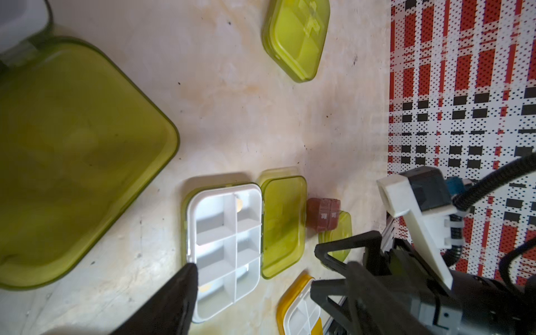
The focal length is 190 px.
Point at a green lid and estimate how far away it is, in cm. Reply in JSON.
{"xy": [283, 191], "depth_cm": 20.4}
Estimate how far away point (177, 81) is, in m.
0.129
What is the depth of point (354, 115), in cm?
33.2
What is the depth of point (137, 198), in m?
0.118
